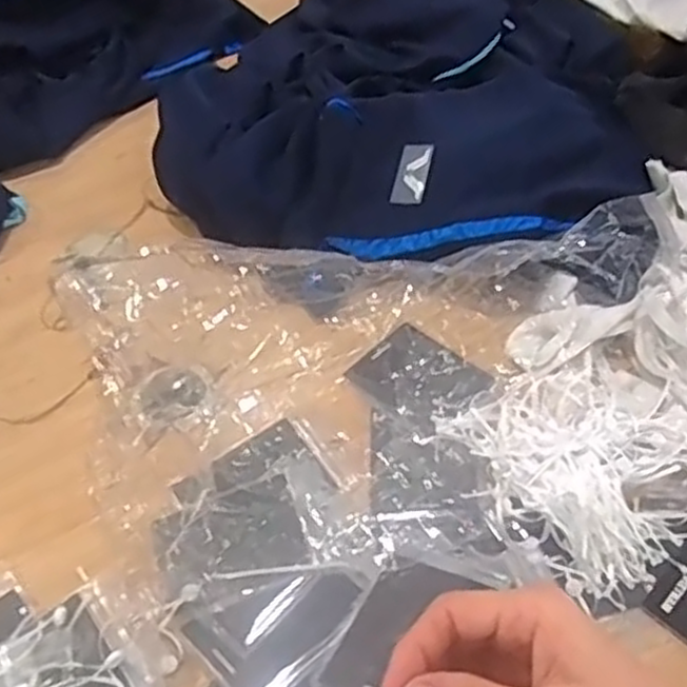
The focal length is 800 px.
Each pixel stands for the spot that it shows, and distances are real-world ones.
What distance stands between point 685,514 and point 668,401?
0.09m

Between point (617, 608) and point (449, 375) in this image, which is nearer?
point (617, 608)

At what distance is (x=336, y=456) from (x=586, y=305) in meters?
0.24

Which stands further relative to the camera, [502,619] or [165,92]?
[165,92]

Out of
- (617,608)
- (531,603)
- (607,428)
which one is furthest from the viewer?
(607,428)

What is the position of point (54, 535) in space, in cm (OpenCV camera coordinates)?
(-20.0, 13.6, 59.6)

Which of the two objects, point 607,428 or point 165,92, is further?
point 165,92

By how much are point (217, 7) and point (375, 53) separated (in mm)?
296

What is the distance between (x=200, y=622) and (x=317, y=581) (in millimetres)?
79

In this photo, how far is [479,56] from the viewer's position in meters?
0.80

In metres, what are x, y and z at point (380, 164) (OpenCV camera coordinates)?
(0.035, -0.154, 0.689)

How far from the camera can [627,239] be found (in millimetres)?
563

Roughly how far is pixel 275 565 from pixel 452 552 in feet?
0.39

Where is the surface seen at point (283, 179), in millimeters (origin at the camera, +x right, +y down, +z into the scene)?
(-49, -145, 718)

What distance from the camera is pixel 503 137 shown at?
2.281 feet

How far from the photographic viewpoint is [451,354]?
0.63m

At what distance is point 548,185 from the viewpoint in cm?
68.5

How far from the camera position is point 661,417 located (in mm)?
568

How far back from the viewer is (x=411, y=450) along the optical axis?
0.59 meters

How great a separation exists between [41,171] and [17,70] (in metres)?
0.13

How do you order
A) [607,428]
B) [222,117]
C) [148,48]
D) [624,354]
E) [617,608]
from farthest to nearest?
[148,48] > [222,117] > [624,354] > [607,428] > [617,608]

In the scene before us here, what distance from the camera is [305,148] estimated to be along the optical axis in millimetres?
715

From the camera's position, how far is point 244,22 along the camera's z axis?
100.9cm
